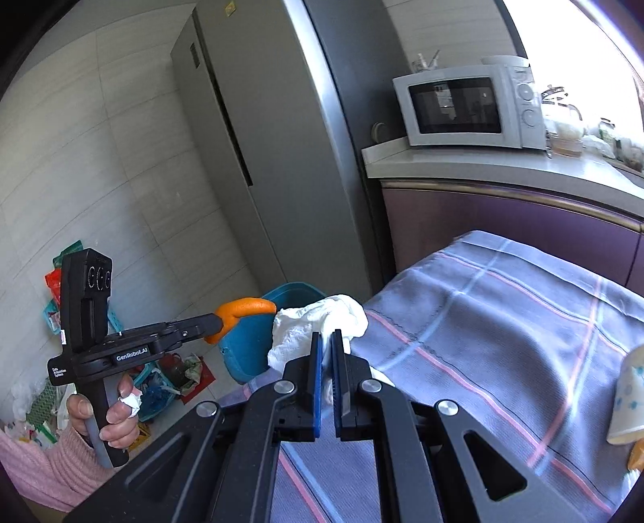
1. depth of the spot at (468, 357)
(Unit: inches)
around 7.4in
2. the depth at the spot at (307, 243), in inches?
around 35.2in
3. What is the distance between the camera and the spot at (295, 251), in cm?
around 98.2cm
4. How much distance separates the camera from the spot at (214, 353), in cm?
around 144.5cm
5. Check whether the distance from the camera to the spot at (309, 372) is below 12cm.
yes
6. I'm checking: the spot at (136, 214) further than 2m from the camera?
no
